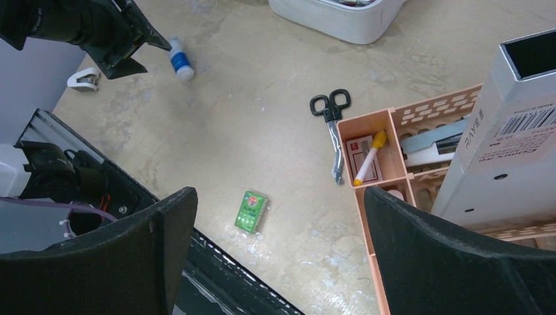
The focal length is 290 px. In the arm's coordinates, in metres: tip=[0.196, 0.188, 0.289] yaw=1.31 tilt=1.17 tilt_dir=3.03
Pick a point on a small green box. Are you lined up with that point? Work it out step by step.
Small green box: pixel (254, 205)
Spot straight below the gripper: (345, 218)
Gap right in the picture ≈ -0.135 m
Gap up in the picture ≈ 0.021 m
Picture right, in the arm's axes = (cos(yaw), sin(yaw)) = (cos(1.31), sin(1.31)) = (0.258, 0.966)
Picture up, in the arm's axes = (-sin(yaw), cos(yaw)) = (-0.966, 0.258)
Move = gap right · picture right + gap up · picture up = -0.135 · (0.258, 0.966) + 0.021 · (-0.966, 0.258) = (-0.055, -0.125) m
Target = tip + move = (0.196, 0.188) + (-0.055, -0.125) = (0.141, 0.063) m
Length of the move = √((-0.055)² + (-0.125)²) = 0.137 m
Lined up (within 0.02 m)? 0.137 ≥ 0.02, so no
